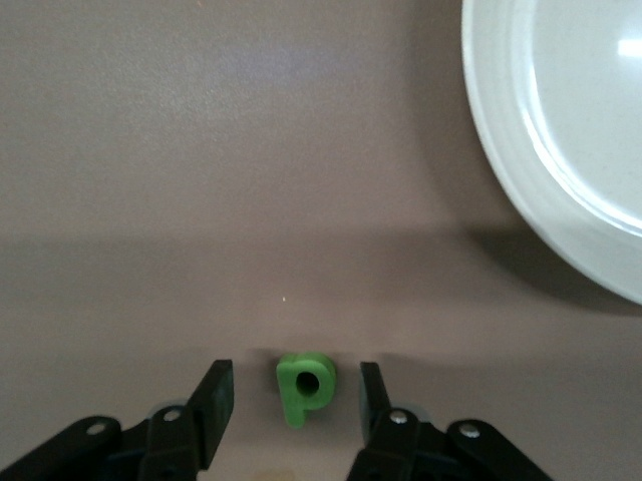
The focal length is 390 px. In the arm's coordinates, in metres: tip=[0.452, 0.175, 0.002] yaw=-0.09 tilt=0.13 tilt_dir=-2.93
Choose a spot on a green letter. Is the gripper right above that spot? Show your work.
Green letter: pixel (302, 388)
Going straight down, the gripper lands at: (299, 378)
Error right in the picture ~ 0.001 m
Error up in the picture ~ -0.006 m
Picture right, in the arm's axes = (cos(yaw), sin(yaw)) = (cos(-0.09), sin(-0.09)) = (0.996, -0.090)
Picture up, in the arm's axes = (-sin(yaw), cos(yaw)) = (0.090, 0.996)
Move = error right * picture right + error up * picture up = 0.001 * (0.996, -0.090) + (-0.006) * (0.090, 0.996) = (0.000, -0.006) m
Goal = tip + move = (0.452, 0.175) + (0.000, -0.006) = (0.452, 0.169) m
Length of the move = sqrt(0.000**2 + (-0.006)**2) = 0.006 m
Lined up (within 0.02 m)? 0.006 < 0.02, so yes
